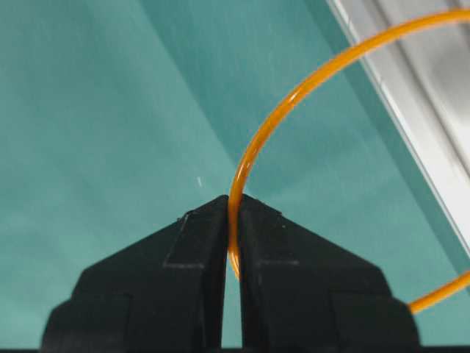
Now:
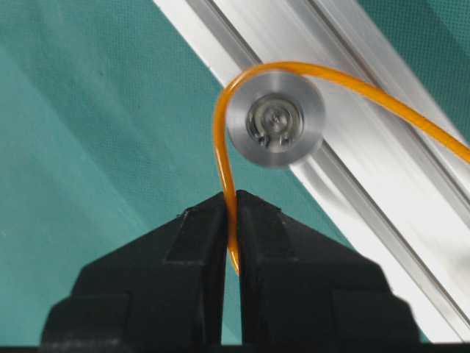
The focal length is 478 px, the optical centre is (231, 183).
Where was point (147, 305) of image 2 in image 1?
on the gripper
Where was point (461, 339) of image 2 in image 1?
[440, 119]
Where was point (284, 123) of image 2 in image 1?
out of view
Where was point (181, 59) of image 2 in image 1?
out of view
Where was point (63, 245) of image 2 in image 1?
[58, 24]
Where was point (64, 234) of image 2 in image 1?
[60, 12]
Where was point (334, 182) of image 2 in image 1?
out of view
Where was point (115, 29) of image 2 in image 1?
out of view
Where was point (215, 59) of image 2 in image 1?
out of view
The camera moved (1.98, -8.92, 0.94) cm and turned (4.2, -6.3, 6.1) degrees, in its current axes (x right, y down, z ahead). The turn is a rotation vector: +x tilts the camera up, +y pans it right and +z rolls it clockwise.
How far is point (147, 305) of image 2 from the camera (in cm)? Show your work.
Match in image 1: it moves with the camera, so can't triangulate
Depth by eye ~ 7.3 cm
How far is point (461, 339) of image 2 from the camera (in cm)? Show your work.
Match in image 1: (440, 119)
Lens distortion: small
Without the rotation = (440, 119) rotated by (-4.2, 6.3, -6.1) degrees = (497, 126)
Shift in y = 126 - 339 = -213 px
Pixels from centre = 126 - 183 = -57 px
Depth = (focal length * move down - pixels from centre * move ahead) / shift = (478 * (-8.92) - (-57) * 0.94) / (-213) = (-4263.76 - (-53.58)) / (-213) = -4210.18 / (-213) = 19.8 cm
